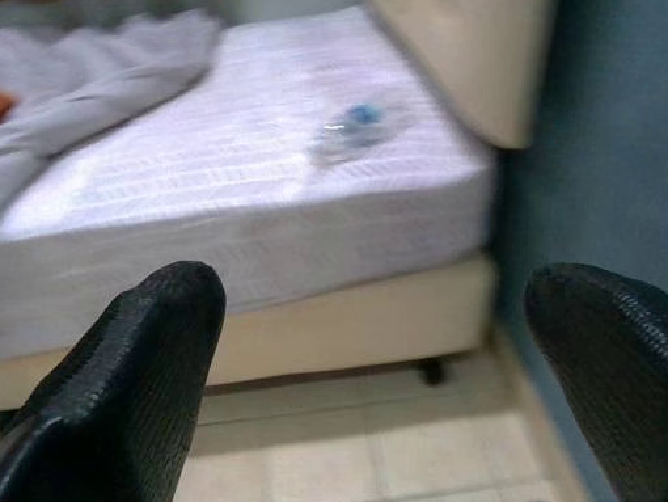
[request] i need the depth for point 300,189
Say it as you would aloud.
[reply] Seven hundred forty-seven millimetres
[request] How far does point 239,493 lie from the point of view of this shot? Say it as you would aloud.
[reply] Eight hundred fifty-nine millimetres
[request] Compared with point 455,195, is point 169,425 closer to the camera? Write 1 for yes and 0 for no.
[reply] 1
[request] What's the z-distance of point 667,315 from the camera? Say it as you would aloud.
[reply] Seventy-two millimetres
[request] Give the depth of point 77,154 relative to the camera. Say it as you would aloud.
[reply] Eight hundred sixty-six millimetres
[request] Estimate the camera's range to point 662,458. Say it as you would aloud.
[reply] Sixty-six millimetres
